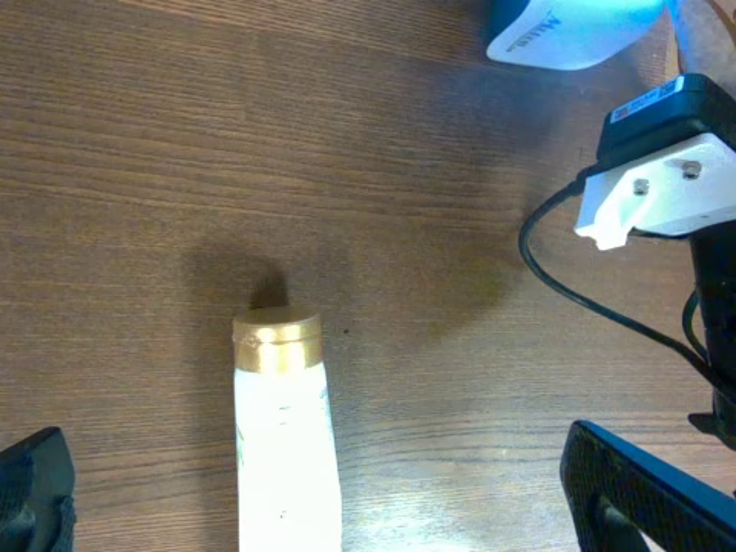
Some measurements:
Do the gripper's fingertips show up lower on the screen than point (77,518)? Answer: No.
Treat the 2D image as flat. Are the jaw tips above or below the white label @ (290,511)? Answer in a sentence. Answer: In the 2D image, the jaw tips are above the white label @ (290,511).
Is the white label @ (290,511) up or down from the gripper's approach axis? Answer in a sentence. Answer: Move down.
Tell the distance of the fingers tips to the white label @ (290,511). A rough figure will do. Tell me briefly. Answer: Close to 18 centimeters.
